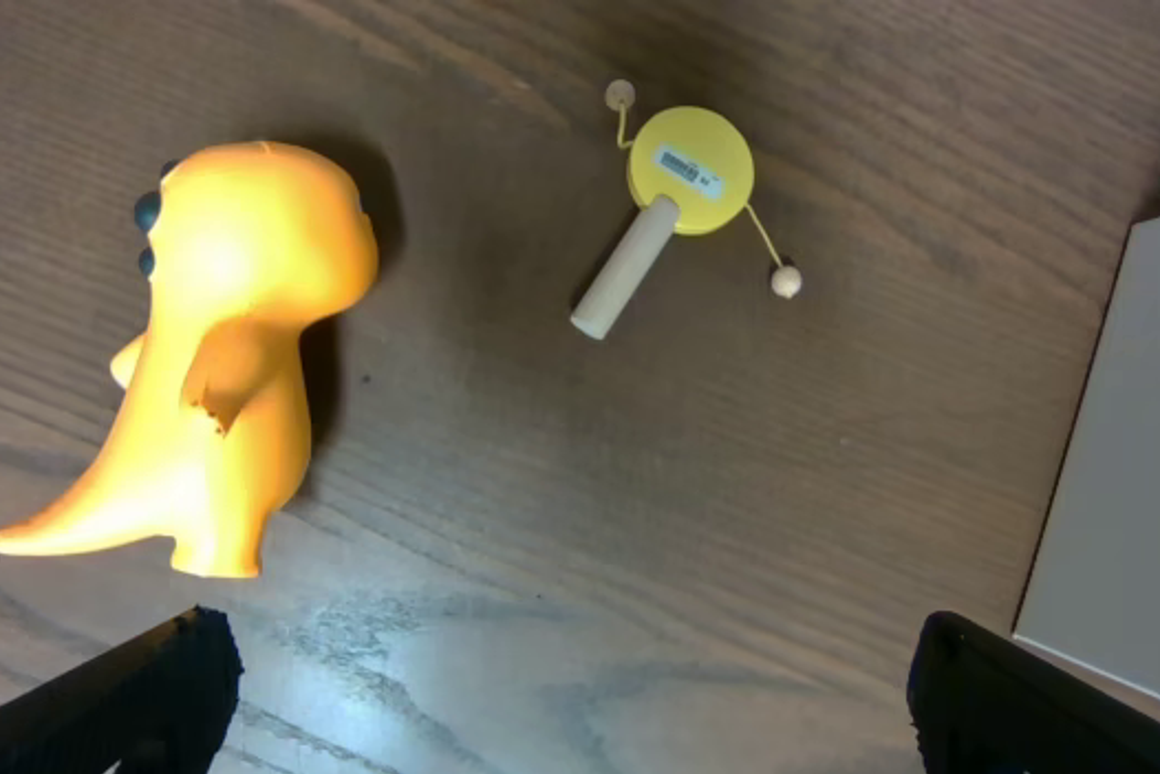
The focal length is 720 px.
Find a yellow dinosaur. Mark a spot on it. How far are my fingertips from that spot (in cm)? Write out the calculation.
Where the fingertips would meet: pixel (557, 651), depth ≈ 9.5 cm
Yellow dinosaur: pixel (261, 254), depth ≈ 21.4 cm
Forward = object depth - fingertip depth = 21.4 - 9.5 = 11.9 cm
Right of the fingertips ≈ -9.0 cm
Down from the fingertips ≈ -7.7 cm
Total distance = √(forward² + right² + down²) = √(11.9² + (-9.0)² + (-7.7)²) = 16.8 cm
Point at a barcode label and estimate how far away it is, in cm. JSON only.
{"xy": [673, 162], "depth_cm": 27.6}
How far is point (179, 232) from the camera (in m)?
0.21
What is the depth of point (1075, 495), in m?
0.28
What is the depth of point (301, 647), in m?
0.27
